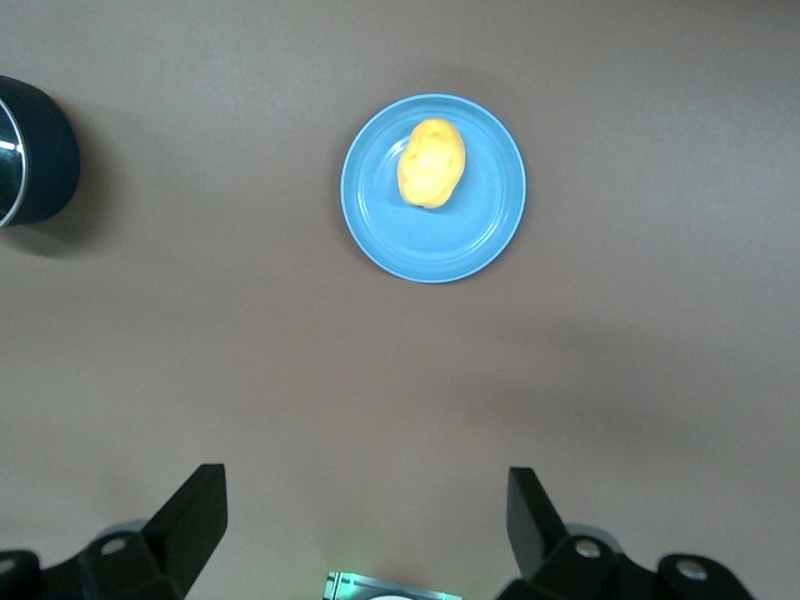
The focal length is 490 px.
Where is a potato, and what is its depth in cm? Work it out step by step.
Position in the image: (431, 164)
Endpoints: (413, 204), (451, 124)
Size in pixels = sqrt((451 - 413)^2 + (204 - 124)^2) = 89 px
Actual size: about 8.9 cm
Depth = focal length * actual size / size in pixels = 490 * 8.9 / 89 = 49.0 cm
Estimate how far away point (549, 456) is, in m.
0.62
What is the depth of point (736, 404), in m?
0.59
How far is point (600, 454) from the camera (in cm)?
61.2
